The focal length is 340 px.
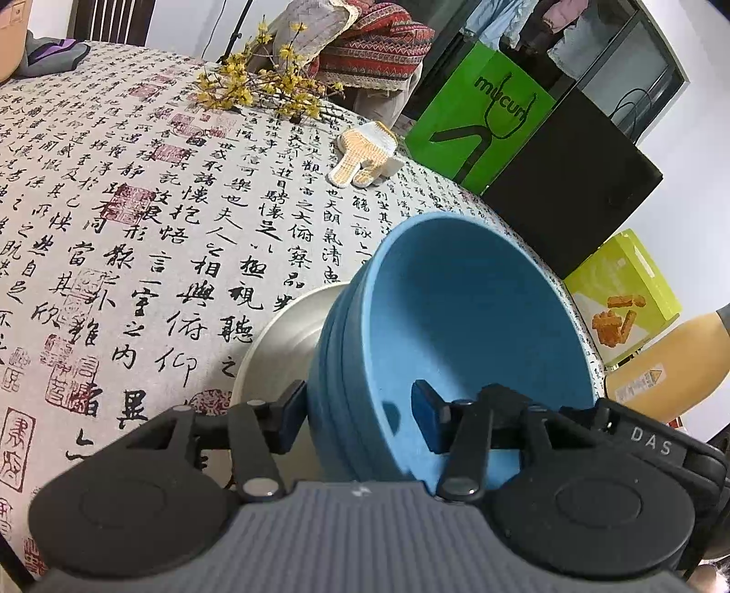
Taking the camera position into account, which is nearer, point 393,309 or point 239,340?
point 393,309

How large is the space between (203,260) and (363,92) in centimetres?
107.6

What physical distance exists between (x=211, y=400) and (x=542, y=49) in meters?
3.322

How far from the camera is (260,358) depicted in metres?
0.176

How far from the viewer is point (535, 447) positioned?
7.1 cm

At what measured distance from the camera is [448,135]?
56.4cm

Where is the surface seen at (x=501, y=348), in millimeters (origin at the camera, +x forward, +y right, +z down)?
(193, 84, 27)

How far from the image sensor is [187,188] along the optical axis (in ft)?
0.907

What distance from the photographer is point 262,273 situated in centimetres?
26.4

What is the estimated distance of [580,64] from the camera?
6.271 feet

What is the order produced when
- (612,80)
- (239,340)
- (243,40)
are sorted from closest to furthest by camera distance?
(239,340)
(243,40)
(612,80)

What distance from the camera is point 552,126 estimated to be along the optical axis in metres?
0.523

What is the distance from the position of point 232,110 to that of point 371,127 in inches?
9.20

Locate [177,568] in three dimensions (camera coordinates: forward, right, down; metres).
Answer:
(0.034, -0.028, 0.040)

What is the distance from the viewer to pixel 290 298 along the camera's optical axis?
0.264m

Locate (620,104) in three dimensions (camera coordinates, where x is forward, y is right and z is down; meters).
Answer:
(1.677, 1.954, -1.505)

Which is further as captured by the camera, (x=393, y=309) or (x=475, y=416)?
(x=393, y=309)

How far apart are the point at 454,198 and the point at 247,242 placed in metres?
0.432

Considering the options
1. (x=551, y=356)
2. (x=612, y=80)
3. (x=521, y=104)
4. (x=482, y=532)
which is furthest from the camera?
(x=612, y=80)

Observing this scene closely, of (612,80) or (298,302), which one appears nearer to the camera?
(298,302)

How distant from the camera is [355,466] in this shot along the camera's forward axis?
0.299ft

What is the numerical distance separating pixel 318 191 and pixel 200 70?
0.383m

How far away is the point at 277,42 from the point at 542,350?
1.087 meters
